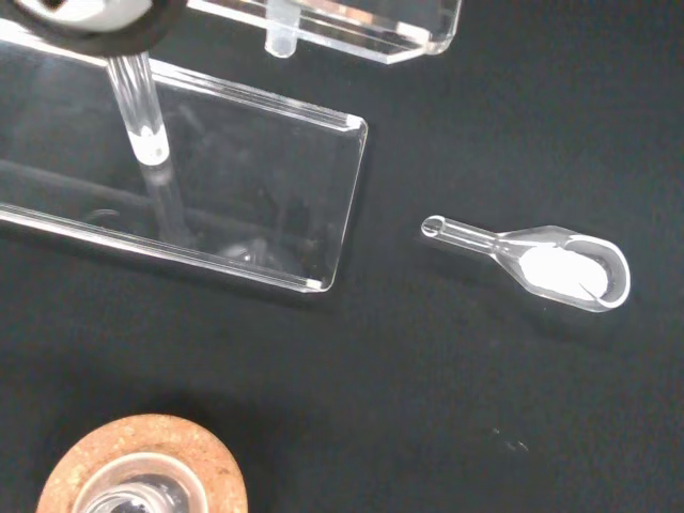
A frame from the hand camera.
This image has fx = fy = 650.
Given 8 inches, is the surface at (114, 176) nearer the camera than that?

No.

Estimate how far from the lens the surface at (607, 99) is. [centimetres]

Approximately 37.1 centimetres.

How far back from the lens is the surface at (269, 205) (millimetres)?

The depth is 320 millimetres.

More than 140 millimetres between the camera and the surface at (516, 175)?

Yes.

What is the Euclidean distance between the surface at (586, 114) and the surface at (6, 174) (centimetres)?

29.9 centimetres or so.

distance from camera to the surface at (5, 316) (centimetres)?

The camera is 28.7 centimetres from the surface at (5, 316).

